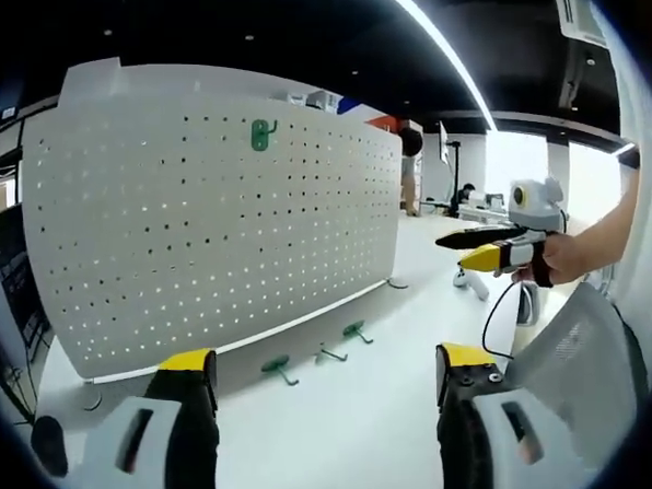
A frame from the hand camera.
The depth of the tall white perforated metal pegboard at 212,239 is 10.8 inches.
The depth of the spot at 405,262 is 29.1 inches.
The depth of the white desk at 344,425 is 8.1 inches.
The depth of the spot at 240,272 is 12.2 inches.
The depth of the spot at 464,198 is 144.3 inches.
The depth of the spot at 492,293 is 19.6 inches.
